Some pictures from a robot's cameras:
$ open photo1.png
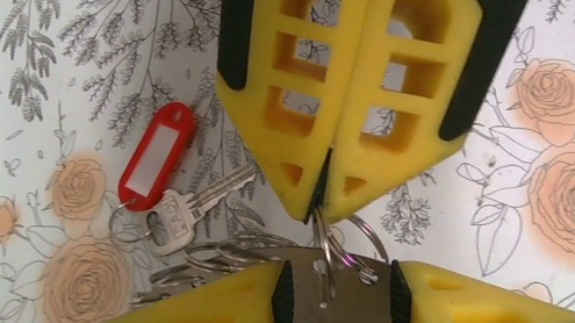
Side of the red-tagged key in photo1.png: left.
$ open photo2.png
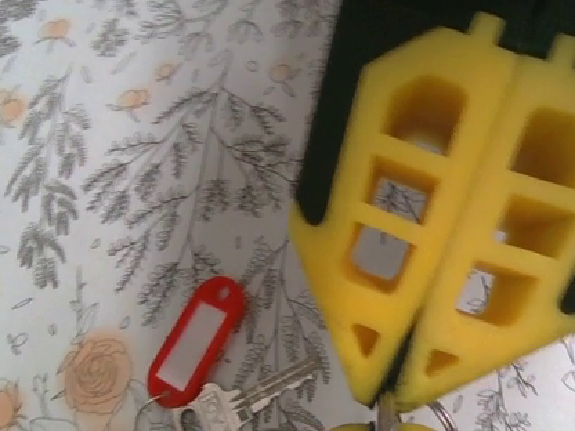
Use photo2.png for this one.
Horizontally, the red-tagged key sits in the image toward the left.
